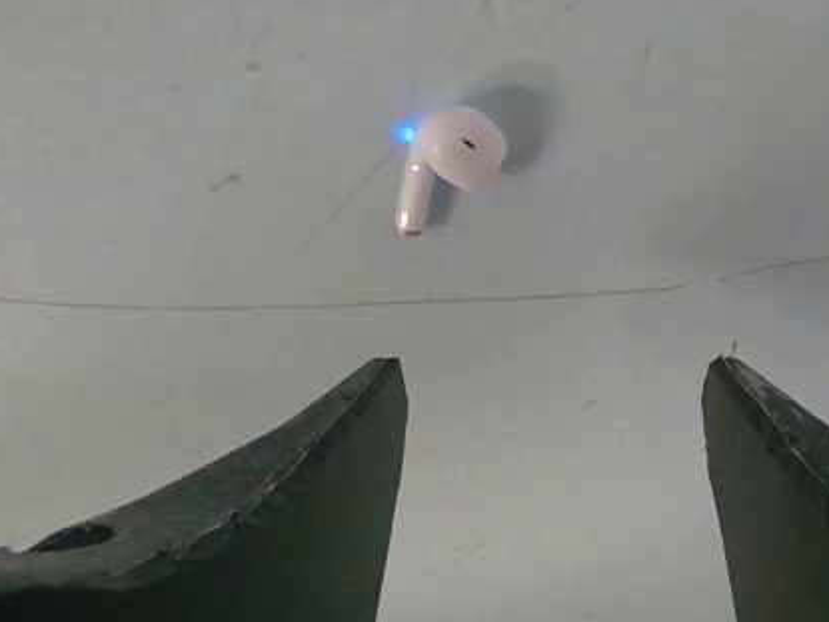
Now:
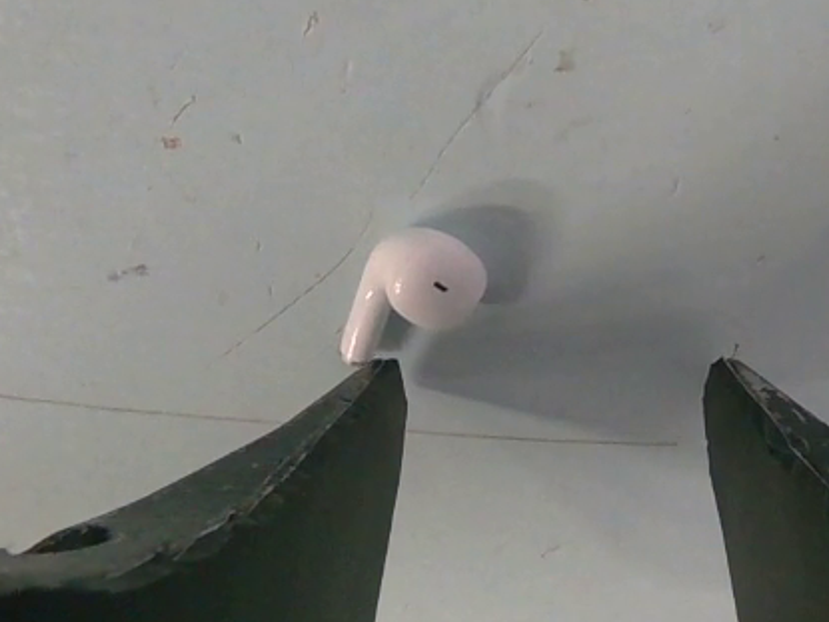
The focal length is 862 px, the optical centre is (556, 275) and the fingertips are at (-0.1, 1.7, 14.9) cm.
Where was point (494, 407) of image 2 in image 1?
[529, 265]
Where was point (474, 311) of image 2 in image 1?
[501, 174]
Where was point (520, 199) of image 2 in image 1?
[528, 75]
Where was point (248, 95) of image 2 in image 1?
[309, 18]
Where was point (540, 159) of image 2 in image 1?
[539, 40]
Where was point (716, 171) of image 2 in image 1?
[679, 32]
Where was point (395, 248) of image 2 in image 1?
[431, 122]
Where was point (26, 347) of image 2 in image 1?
[148, 258]
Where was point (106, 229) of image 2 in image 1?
[206, 146]
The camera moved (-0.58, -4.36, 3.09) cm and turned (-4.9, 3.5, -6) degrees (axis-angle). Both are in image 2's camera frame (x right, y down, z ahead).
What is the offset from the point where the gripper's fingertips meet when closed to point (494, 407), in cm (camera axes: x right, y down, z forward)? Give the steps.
In image 1: (529, 265)
Lens distortion: small
Without the rotation = (529, 265) rotated by (4.9, -3.5, 6) degrees = (481, 185)
Parallax in y = 185 - 407 = -222 px
Pixels from centre = 185 - 275 = -90 px
Depth = (focal length * move down - pixels from centre * move ahead) / parallax = (862 * (-4.36) - (-90) * 3.09) / (-222) = (-3758.32 - (-278.1)) / (-222) = -3480.22 / (-222) = 15.7 cm
Right of the camera = (x - centre x) * depth / focal length = (494 - 556) * 15.7 / 862 = -1.1 cm
Down from the camera = (y - centre y) * depth / focal length = (407 - 275) * 15.7 / 862 = 2.4 cm
Offset = (right, down, depth) - fingertips = (-1.1, 2.4, 15.7) - (-0.1, 1.7, 14.9) = (-1.0, 0.7, 0.8) cm
Would closing now pinch that exact spot? maybe
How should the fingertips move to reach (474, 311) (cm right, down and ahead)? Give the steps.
In image 1: (501, 174)
Lens distortion: small
Without the rotation = (501, 174) rotated by (4.9, -3.5, 6) degrees = (462, 90)
Parallax in y = 90 - 311 = -221 px
Pixels from centre = 90 - 275 = -185 px
Depth = (focal length * move down - pixels from centre * move ahead) / parallax = (862 * (-4.36) - (-185) * 3.09) / (-221) = (-3758.32 - (-571.65)) / (-221) = -3186.67 / (-221) = 14.4 cm
Right of the camera = (x - centre x) * depth / focal length = (474 - 556) * 14.4 / 862 = -1.4 cm
Down from the camera = (y - centre y) * depth / focal length = (311 - 275) * 14.4 / 862 = 0.6 cm
Offset = (right, down, depth) - fingertips = (-1.4, 0.6, 14.4) - (-0.1, 1.7, 14.9) = (-1.3, -1.1, -0.5) cm
Would closing now pinch that exact spot? maybe
